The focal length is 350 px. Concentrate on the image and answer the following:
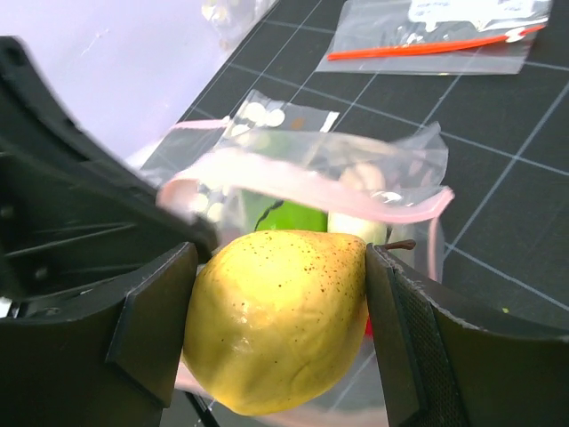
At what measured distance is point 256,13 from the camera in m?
0.65

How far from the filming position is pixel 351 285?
0.423ft

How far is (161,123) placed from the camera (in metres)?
0.69

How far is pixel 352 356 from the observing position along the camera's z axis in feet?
0.43

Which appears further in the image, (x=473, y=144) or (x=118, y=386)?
(x=473, y=144)

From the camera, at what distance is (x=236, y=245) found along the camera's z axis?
133 mm

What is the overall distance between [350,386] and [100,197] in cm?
27.8

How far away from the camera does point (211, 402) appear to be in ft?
1.23

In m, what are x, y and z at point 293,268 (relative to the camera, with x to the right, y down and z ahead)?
(0.003, 0.019, 0.119)

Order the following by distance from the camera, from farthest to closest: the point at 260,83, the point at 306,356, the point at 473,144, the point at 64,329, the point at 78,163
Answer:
the point at 260,83, the point at 473,144, the point at 78,163, the point at 306,356, the point at 64,329

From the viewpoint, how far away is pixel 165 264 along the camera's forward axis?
0.12 metres

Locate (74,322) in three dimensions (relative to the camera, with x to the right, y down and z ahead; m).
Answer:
(-0.040, 0.020, 0.064)

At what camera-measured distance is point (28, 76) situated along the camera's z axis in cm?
13.9

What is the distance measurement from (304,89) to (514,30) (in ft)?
0.87

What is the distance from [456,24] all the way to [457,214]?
0.815ft

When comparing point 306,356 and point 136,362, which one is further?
point 306,356

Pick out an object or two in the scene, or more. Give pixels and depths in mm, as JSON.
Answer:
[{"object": "glossy yellow toy lemon", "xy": [276, 302], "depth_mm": 112}]

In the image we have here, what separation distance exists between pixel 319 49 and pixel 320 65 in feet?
0.12
